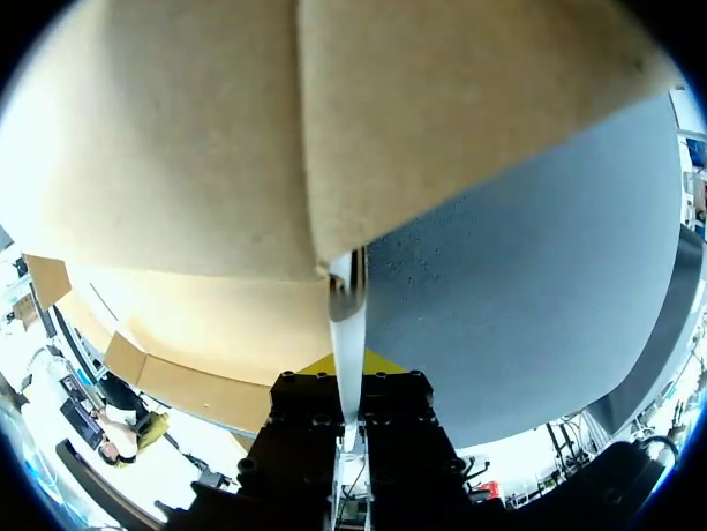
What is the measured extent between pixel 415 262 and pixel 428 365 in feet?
0.270

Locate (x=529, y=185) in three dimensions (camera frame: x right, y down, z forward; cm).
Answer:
(10.6, -4.8, 11.2)

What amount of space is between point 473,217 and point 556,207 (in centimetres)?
6.5

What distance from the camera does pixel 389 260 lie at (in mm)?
138

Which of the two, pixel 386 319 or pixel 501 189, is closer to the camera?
pixel 501 189

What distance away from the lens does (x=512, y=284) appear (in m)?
0.134

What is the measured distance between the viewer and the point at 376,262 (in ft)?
0.457

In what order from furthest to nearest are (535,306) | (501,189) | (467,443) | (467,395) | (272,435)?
1. (467,443)
2. (467,395)
3. (535,306)
4. (501,189)
5. (272,435)

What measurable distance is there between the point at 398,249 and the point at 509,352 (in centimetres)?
12.5

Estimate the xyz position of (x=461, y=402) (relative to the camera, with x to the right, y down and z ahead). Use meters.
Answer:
(0.097, 0.123, 0.177)

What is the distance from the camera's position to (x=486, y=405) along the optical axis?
17.9cm

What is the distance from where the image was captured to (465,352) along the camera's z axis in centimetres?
15.7

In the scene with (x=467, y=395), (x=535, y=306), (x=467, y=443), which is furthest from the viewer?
(x=467, y=443)

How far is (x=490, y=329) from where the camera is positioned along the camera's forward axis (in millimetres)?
148

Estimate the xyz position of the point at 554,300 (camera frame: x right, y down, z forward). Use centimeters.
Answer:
(15.0, 2.7, 13.5)

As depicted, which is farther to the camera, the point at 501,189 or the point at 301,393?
the point at 501,189

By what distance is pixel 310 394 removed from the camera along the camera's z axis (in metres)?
0.071

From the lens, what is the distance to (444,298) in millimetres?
143

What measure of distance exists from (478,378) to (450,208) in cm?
13.9

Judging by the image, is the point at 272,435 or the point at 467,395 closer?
the point at 272,435

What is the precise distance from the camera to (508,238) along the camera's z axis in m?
0.125

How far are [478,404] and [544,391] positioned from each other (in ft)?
0.285

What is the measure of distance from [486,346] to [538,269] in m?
0.068
